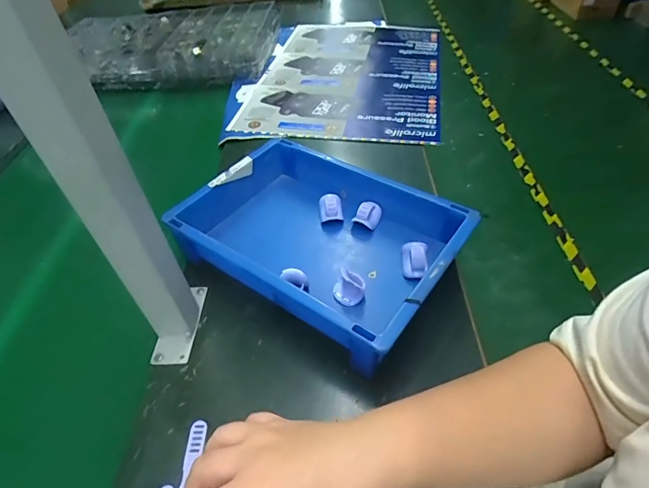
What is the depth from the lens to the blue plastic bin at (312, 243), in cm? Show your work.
Edges: (171, 208), (389, 351)
Real size across the view ≈ 30.7 cm
Size in pixels = sqrt((389 - 171)^2 + (351 - 208)^2) = 261 px
Focal length ≈ 410 px
Depth = focal length * real size / size in pixels = 410 * 30.7 / 261 = 48.2 cm
